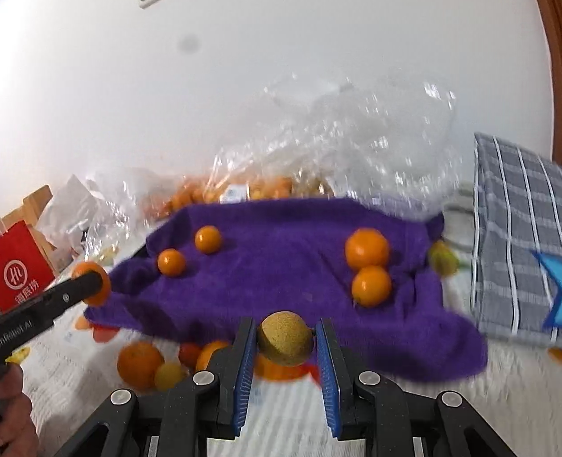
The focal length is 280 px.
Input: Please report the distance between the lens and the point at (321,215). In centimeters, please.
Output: 34.6 centimeters
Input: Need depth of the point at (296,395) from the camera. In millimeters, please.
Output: 161 millimeters
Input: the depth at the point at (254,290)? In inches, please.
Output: 10.3 inches
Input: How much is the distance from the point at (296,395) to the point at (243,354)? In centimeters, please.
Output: 10.5 centimeters
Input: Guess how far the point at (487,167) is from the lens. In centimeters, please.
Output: 27.3 centimeters
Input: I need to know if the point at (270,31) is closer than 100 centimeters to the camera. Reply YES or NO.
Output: YES
